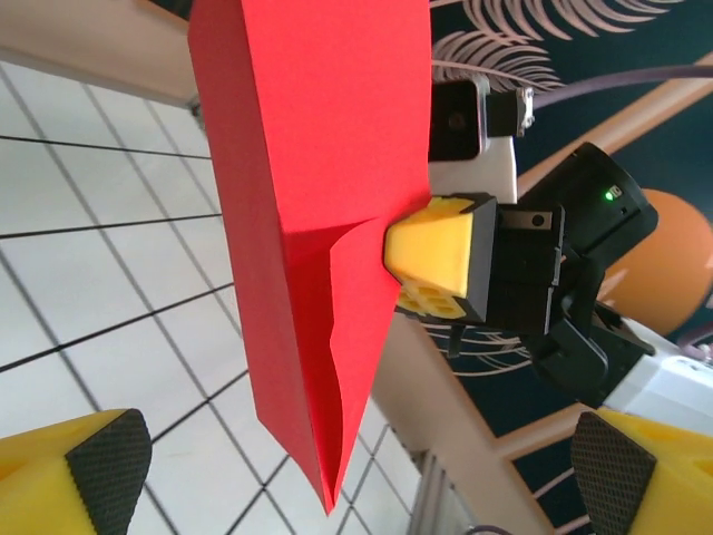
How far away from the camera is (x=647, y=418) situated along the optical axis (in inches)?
11.85

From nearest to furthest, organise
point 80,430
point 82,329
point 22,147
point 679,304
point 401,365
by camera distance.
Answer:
point 80,430 < point 82,329 < point 22,147 < point 679,304 < point 401,365

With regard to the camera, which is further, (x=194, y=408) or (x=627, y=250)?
(x=194, y=408)

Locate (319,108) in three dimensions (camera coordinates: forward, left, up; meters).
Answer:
(0.128, 0.010, 0.047)

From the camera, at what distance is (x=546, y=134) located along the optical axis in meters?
0.638

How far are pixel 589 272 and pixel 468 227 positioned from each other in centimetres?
15.5

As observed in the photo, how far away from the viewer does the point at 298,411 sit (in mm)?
156

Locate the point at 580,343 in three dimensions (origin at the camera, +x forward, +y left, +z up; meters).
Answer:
(0.285, -0.147, -0.048)

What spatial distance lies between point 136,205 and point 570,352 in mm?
454

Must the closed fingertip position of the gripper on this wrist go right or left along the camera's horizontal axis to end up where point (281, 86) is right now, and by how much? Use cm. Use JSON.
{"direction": "left", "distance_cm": 2.1}

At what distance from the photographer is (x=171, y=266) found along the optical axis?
48.3 centimetres

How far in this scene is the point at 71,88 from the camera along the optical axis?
0.502 metres

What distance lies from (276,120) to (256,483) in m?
0.395

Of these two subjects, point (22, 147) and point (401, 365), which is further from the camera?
point (401, 365)

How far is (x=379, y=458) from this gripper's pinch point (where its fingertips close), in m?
0.580

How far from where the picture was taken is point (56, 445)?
0.074 meters

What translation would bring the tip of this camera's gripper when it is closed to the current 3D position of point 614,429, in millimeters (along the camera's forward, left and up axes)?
(-15, -46, 5)

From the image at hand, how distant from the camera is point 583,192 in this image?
0.270 meters

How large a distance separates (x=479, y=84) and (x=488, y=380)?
605 millimetres

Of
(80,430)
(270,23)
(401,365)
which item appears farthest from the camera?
(401,365)

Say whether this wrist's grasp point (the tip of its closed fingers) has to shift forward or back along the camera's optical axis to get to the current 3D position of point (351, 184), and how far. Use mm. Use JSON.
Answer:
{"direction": "forward", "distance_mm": 52}

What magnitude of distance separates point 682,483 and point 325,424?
10.8cm

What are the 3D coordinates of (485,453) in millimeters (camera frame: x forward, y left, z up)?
(754, -225, -314)

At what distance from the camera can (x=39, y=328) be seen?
1.079 feet

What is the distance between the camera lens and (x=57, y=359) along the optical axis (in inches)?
12.89

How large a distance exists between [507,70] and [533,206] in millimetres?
512

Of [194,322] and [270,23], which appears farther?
[194,322]
